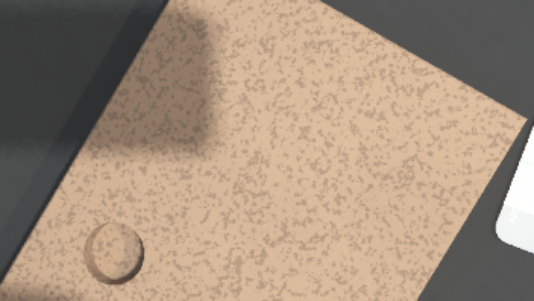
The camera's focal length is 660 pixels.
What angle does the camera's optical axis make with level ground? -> Approximately 85 deg.
